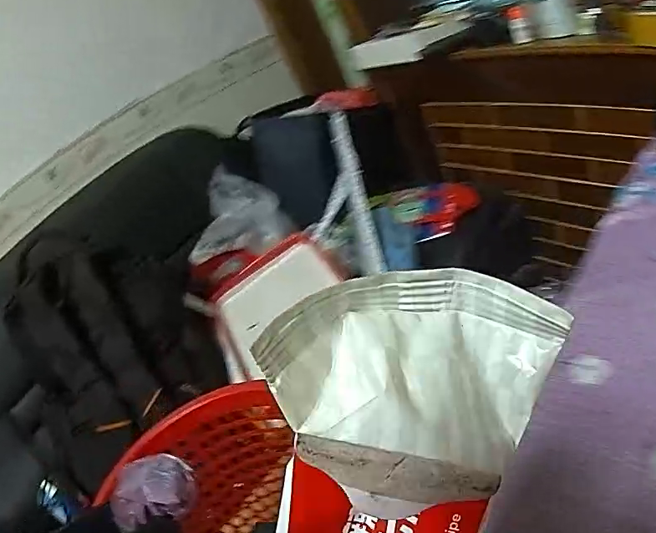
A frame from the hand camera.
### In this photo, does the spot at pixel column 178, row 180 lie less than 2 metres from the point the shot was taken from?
Yes.

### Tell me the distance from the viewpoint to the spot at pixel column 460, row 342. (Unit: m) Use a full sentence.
The spot at pixel column 460, row 342 has a depth from the camera of 0.102 metres.

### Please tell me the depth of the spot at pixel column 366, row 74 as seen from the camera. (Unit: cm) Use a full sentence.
The spot at pixel column 366, row 74 is at a depth of 120.4 centimetres.

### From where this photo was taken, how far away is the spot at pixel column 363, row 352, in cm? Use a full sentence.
The distance between the lens and the spot at pixel column 363, row 352 is 10.3 centimetres.

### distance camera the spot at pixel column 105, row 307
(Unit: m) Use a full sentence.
The depth of the spot at pixel column 105, row 307 is 0.746 metres.

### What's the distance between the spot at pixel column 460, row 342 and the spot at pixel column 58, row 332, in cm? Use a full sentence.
Measured point to point, the spot at pixel column 460, row 342 and the spot at pixel column 58, row 332 are 79.7 centimetres apart.

